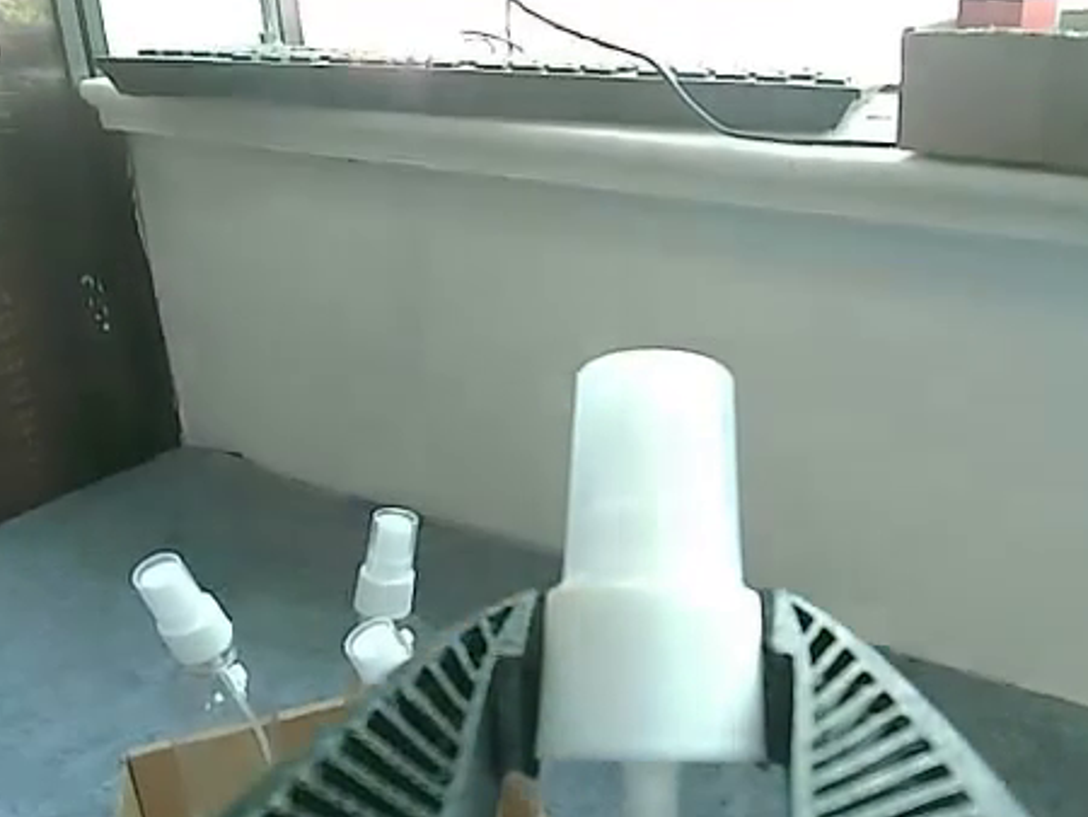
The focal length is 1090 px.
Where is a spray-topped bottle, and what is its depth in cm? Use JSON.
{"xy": [380, 644], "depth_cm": 35.6}
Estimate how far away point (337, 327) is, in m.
0.706
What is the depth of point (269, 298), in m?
0.729
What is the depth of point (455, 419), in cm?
68.5
